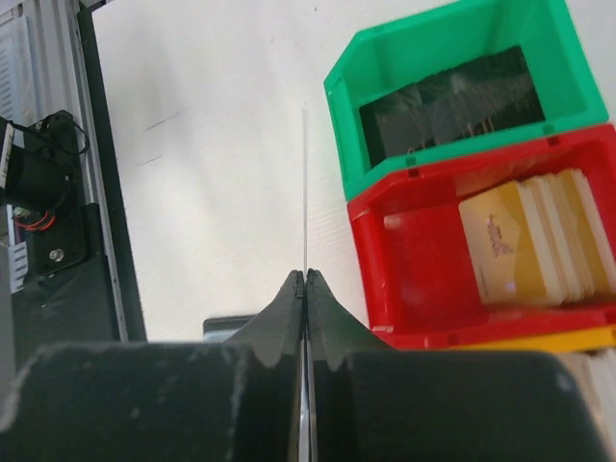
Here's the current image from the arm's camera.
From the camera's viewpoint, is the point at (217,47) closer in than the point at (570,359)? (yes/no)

no

